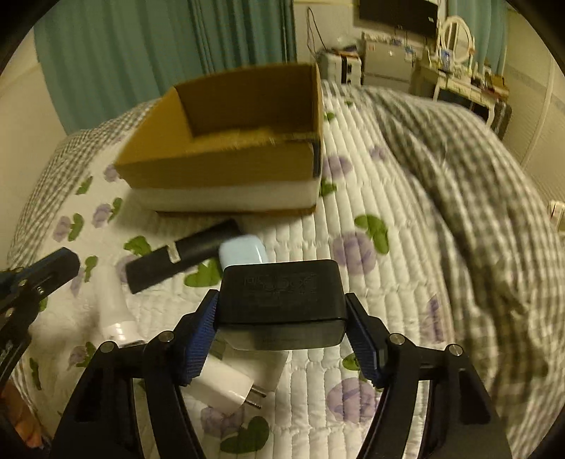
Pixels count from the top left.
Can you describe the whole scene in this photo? A black gripper holds a dark rectangular object above a bed with a quilted cover. An open cardboard box and several small items, including a white plug and a long black object, lie on the cover. Behind the bed are a teal curtain and a small white table with a mirror.
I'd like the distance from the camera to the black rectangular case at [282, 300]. 9.6 centimetres
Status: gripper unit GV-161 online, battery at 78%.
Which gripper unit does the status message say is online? GV-161
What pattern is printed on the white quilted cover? It has purple flowers and green leaves.
